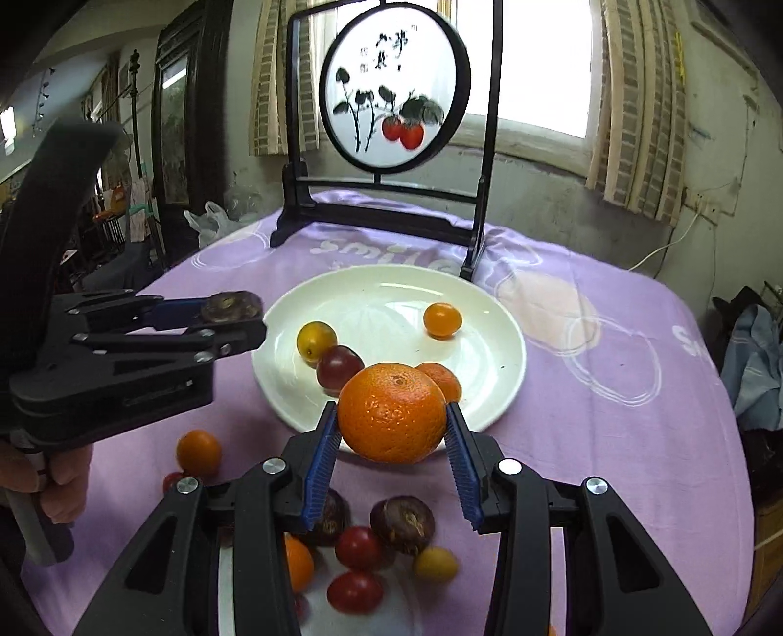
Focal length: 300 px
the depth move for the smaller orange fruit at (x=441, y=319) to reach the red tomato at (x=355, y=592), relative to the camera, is closer
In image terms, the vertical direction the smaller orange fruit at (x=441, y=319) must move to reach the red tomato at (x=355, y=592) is down.
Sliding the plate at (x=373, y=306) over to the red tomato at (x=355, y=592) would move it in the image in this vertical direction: down.
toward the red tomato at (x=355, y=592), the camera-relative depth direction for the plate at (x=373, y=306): closer
